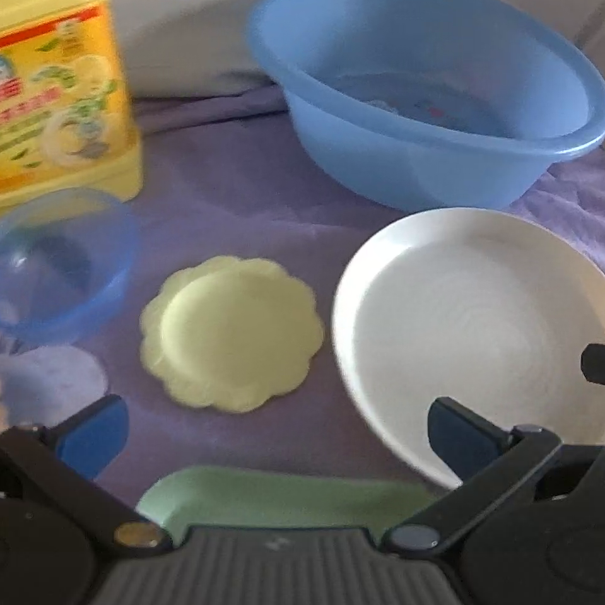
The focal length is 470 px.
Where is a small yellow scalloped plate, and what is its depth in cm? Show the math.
Pixel: (234, 332)
Edges: (141, 326), (322, 343)
Size in pixels = sqrt((322 - 141)^2 + (343 - 326)^2) = 182 px
Real size ≈ 9.9 cm
Distance from the camera = focal length * real size / size in pixels = 470 * 9.9 / 182 = 25.6 cm
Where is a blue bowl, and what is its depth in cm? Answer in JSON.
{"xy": [427, 93], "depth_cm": 39.8}
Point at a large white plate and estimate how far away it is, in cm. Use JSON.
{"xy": [472, 306], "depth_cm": 25.8}
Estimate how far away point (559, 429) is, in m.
0.205
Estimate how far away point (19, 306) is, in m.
0.249
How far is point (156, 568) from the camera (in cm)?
5.2
